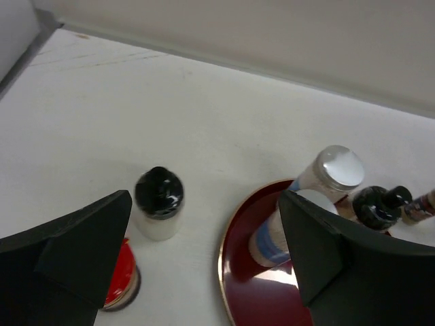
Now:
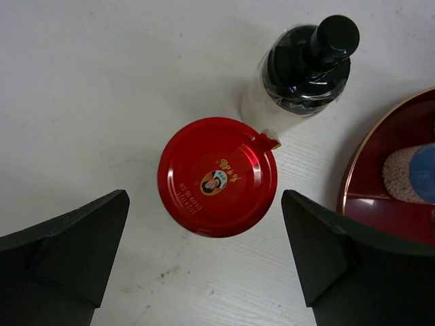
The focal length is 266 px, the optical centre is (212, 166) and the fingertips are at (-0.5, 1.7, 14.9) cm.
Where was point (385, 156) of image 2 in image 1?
[248, 237]
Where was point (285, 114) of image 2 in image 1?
[158, 222]
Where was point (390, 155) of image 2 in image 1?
[251, 236]
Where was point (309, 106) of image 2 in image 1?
[162, 214]
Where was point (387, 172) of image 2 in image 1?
[250, 248]
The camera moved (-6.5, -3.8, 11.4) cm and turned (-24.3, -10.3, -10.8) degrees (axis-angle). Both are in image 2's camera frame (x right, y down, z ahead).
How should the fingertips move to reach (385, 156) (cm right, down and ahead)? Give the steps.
Same point in image 1: (248, 237)
Lens distortion: small
Corrected for the turn = (248, 237) rotated by (24.3, 10.3, 10.8) degrees = (294, 133)
Disparity in x = 294 − 385 = -91 px
Pixels from centre = 294 − 212 = 82 px
Depth = (focal length × move right − pixels from centre × move ahead) ÷ disparity = (266 × (-6.5) − 82 × 11.4) ÷ (-91) = (-1729 − 934.8) ÷ (-91) = -2663.8 ÷ (-91) = 29.3 cm
Right of the camera ≈ 19.3 cm
Down from the camera ≈ -1.1 cm
From the fingertips = (right, down, depth) − fingertips = (19.3, -1.1, 29.3) − (-0.5, 1.7, 14.9) = (19.8, -2.8, 14.4) cm
Would the fingertips close on that exact spot? no
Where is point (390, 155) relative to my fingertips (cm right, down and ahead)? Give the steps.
Same point in image 1: (251, 236)
Lens distortion: small
Corrected for the turn = (251, 236) rotated by (24.3, 10.3, 10.8) degrees = (297, 133)
Disparity in x = 297 − 390 = -93 px
Pixels from centre = 297 − 212 = 85 px
Depth = (focal length × move right − pixels from centre × move ahead) ÷ disparity = (266 × (-6.5) − 85 × 11.4) ÷ (-93) = (-1729 − 969) ÷ (-93) = -2698 ÷ (-93) = 29.0 cm
Right of the camera ≈ 19.7 cm
Down from the camera ≈ -1.2 cm
From the fingertips = (right, down, depth) − fingertips = (19.7, -1.2, 29.0) − (-0.5, 1.7, 14.9) = (20.2, -2.9, 14.1) cm
Would the fingertips close on that exact spot? no
